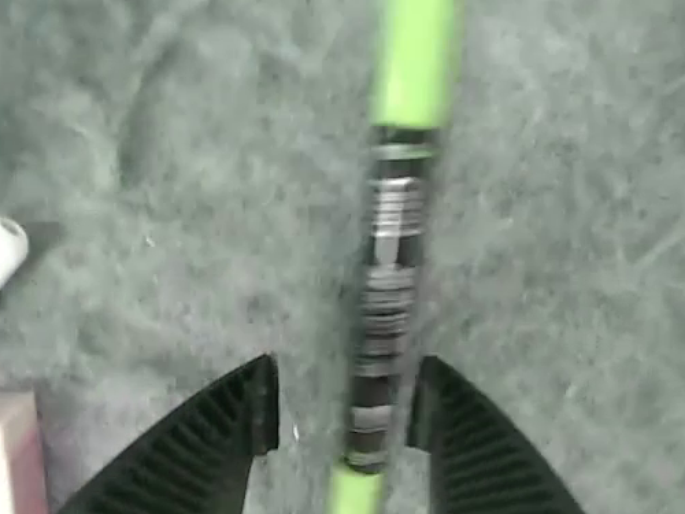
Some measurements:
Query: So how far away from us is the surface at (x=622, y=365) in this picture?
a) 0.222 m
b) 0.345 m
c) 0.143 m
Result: c
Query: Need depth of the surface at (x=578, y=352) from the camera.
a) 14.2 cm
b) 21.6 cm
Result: a
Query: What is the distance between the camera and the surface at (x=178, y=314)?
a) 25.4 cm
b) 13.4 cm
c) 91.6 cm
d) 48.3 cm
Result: b
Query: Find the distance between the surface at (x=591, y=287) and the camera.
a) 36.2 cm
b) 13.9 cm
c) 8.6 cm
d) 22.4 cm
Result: b
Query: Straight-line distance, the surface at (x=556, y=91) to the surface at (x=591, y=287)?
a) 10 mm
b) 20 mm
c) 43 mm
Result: c
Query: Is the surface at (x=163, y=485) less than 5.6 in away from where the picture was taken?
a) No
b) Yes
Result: b
